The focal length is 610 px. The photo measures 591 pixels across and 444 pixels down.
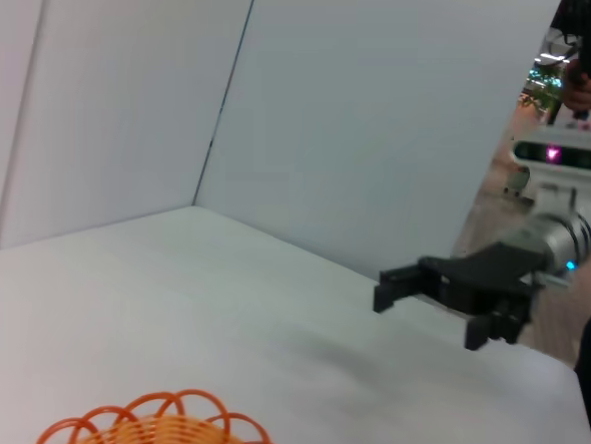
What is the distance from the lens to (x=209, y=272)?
0.70 meters

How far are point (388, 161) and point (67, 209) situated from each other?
43.7cm

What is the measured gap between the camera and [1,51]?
49.3cm

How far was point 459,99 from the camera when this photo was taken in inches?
32.48

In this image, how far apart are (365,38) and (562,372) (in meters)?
0.50

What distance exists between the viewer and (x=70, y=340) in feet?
1.58

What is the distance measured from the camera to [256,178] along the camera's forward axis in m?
0.92

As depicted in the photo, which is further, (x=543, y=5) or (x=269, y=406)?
(x=543, y=5)

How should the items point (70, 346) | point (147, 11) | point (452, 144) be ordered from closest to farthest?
point (70, 346)
point (147, 11)
point (452, 144)

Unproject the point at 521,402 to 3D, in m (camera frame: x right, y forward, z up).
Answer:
(0.235, 0.646, -0.188)

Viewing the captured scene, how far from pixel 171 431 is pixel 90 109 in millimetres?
387

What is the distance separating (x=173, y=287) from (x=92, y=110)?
0.658ft

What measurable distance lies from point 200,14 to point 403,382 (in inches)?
19.49

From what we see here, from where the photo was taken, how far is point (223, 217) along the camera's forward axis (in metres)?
0.93

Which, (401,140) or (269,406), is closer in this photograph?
(269,406)

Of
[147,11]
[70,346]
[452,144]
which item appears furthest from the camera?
[452,144]

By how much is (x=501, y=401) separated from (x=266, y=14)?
0.59 metres

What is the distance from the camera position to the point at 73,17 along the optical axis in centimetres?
55.4

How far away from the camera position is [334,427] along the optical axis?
0.49 meters

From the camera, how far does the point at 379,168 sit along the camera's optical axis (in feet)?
2.85

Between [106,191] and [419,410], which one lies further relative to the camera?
[106,191]

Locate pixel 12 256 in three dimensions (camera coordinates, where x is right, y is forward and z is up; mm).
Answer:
(-268, 578, -32)

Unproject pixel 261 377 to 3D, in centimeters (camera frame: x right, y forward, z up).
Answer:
(-2.9, 52.2, -13.3)
